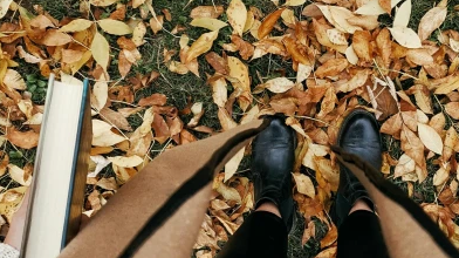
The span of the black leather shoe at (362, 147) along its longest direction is 25 centimeters.
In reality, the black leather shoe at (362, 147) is 10 centimeters wide.
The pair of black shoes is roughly 28 centimeters across.
